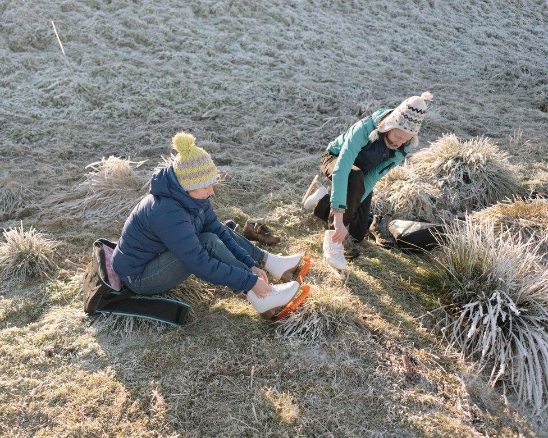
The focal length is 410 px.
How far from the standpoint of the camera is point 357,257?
3742 mm

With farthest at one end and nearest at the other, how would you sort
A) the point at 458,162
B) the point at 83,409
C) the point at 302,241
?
the point at 458,162 → the point at 302,241 → the point at 83,409

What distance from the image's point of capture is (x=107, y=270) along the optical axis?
9.35ft

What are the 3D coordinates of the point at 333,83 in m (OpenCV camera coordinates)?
(1.15, -2.60, 7.88)

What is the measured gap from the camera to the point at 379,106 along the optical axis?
6.99m

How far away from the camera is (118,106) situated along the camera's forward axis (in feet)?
21.1

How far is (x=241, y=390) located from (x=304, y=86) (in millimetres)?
6185

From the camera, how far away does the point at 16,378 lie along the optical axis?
2494 mm

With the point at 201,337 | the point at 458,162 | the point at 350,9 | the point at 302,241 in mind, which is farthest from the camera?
the point at 350,9

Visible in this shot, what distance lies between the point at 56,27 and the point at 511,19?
1177 cm

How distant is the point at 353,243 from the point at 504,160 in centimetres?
243

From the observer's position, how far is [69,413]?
7.47ft

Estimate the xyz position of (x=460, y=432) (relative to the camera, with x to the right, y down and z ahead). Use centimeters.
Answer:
(102, 117, 225)

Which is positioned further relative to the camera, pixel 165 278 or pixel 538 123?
pixel 538 123

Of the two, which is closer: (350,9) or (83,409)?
(83,409)

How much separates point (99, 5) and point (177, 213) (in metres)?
8.03

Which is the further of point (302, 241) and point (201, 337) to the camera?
point (302, 241)

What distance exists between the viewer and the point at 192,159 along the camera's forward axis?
2453 millimetres

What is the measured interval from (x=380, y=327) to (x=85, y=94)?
5933 mm

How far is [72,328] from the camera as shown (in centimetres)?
285

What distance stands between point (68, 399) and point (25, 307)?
3.51ft

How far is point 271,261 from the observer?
3211 mm

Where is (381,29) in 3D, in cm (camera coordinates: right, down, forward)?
(266, -468, 1015)
